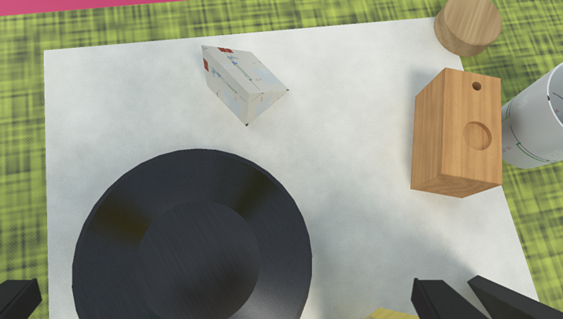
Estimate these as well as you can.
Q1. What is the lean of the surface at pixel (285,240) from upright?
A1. 57 deg

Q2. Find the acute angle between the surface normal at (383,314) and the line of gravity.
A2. 90 deg

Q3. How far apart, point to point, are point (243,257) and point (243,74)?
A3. 4.9 in

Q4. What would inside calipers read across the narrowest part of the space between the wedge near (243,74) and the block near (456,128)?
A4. 4.0 in

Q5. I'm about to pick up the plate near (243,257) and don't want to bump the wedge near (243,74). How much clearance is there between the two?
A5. 1.2 in

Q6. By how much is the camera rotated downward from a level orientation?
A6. 73 deg

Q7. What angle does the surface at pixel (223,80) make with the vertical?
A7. 0 deg

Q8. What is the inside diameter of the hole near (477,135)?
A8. 0.8 in

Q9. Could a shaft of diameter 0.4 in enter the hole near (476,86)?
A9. No

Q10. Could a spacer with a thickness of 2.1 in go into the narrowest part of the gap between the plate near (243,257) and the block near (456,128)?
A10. Yes

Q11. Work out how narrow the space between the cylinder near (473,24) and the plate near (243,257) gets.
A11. 7.5 in

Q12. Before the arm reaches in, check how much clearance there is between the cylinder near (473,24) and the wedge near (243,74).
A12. 5.5 in

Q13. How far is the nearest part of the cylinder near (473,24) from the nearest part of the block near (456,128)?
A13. 1.8 in

